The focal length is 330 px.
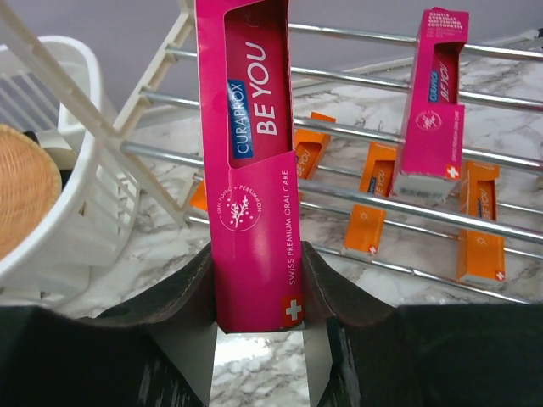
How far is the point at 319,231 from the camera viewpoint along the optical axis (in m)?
0.44

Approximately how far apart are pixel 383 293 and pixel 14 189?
1.641 ft

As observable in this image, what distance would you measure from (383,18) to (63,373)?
1.858 ft

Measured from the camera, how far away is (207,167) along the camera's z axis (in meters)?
0.12

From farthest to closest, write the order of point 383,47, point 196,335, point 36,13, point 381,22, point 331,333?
point 383,47
point 381,22
point 36,13
point 196,335
point 331,333

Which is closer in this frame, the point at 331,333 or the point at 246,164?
the point at 331,333

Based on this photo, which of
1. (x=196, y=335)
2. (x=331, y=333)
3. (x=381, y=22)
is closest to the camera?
(x=331, y=333)

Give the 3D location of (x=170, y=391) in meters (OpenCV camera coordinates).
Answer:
(-0.023, 0.041, 0.073)

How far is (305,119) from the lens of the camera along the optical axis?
28.5cm

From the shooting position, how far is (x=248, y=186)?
0.12 m

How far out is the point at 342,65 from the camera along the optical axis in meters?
0.56

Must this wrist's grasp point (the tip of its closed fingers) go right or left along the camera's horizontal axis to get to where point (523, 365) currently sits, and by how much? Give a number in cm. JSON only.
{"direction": "right", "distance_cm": 2.9}

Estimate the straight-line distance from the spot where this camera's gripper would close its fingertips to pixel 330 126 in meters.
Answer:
0.17

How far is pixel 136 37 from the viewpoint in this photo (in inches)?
17.80

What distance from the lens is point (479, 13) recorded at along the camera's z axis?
0.52m

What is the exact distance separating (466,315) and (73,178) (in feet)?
1.15

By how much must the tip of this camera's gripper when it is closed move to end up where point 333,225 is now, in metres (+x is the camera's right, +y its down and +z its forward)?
(0.084, 0.008, 0.291)

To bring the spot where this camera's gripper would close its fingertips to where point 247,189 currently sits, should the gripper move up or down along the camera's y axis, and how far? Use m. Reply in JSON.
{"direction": "up", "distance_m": 0.025}

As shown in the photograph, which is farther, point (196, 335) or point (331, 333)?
point (196, 335)

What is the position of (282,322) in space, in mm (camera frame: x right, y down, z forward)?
(3, 43, 122)

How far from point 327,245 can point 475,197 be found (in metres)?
0.18

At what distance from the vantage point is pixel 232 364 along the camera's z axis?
1.257 ft

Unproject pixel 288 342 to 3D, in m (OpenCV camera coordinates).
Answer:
(0.017, 0.160, 0.387)

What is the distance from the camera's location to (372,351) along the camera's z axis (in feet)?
0.14

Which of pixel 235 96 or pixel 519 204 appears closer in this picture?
pixel 235 96

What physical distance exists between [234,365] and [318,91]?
0.42m

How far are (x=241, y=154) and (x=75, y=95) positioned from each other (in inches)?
7.24
